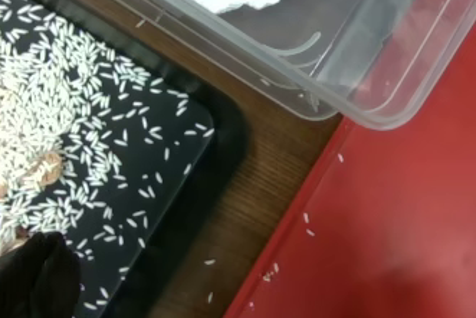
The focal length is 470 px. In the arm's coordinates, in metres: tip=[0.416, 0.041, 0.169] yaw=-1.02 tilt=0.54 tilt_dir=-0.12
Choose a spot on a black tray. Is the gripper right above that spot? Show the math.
Black tray: at (196, 167)
Spot straight below the gripper: (188, 138)
Error right in the image ≈ 0.005 m
Error up in the image ≈ -0.017 m
Image right, in the arm's axes = (cos(yaw), sin(yaw)) = (cos(-1.02), sin(-1.02)) = (0.523, -0.852)
Image up, in the arm's axes = (-sin(yaw), cos(yaw)) = (0.852, 0.523)
Move = error right * image right + error up * image up = 0.005 * (0.523, -0.852) + (-0.017) * (0.852, 0.523) = (-0.012, -0.013) m
Target = tip + move = (0.416, 0.041) + (-0.012, -0.013) = (0.404, 0.028) m
Distance to move = sqrt((-0.012)^2 + (-0.013)^2) = 0.018 m
Lined up (within 0.02 m)? 0.018 < 0.02, so yes
